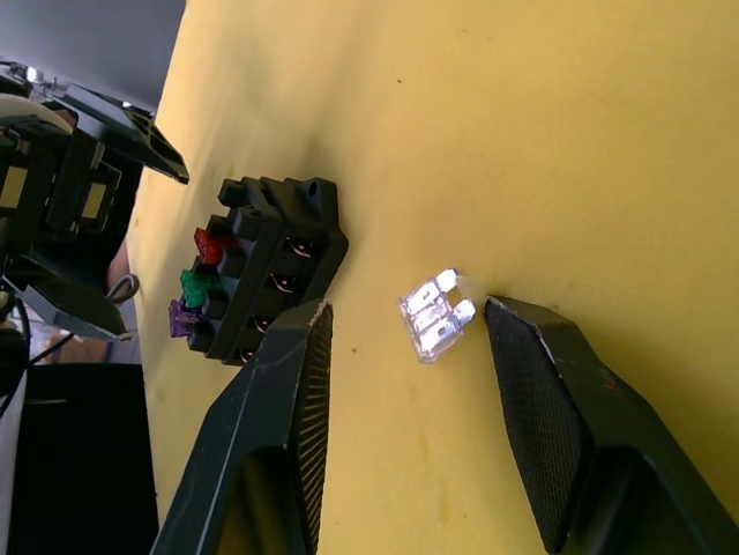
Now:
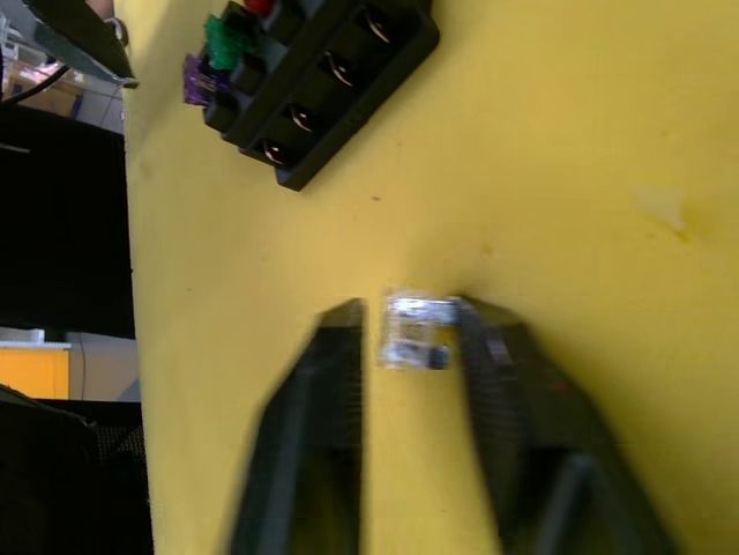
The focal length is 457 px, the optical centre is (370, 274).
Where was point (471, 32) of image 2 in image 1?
[366, 236]
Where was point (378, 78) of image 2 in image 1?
[311, 282]
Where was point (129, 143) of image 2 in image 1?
[147, 373]
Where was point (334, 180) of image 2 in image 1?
hidden
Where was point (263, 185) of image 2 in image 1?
hidden
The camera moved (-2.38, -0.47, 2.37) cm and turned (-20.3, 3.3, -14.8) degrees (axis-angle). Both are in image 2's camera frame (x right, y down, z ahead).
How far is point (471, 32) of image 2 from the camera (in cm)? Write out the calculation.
In image 1: (366, 236)
Lens distortion: small
With the camera's turn undone = (366, 236) rotated by (20.3, -3.3, 14.8) degrees = (371, 59)
Parallax in x = 371 - 471 = -100 px
Pixels from centre = 371 - 370 = 1 px
Depth = (focal length * move right - pixels from centre * move ahead) / parallax = (457 * (-2.38) - 1 * 2.37) / (-100) = (-1087.66 - 2.37) / (-100) = -1090.03 / (-100) = 10.9 cm
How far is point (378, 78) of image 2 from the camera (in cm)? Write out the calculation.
In image 1: (311, 282)
Lens distortion: small
With the camera's turn undone = (311, 282) rotated by (20.3, -3.3, 14.8) degrees = (301, 94)
Parallax in x = 301 - 378 = -77 px
Pixels from centre = 301 - 370 = -69 px
Depth = (focal length * move right - pixels from centre * move ahead) / parallax = (457 * (-2.38) - (-69) * 2.37) / (-77) = (-1087.66 - (-163.53)) / (-77) = -924.13 / (-77) = 12.0 cm
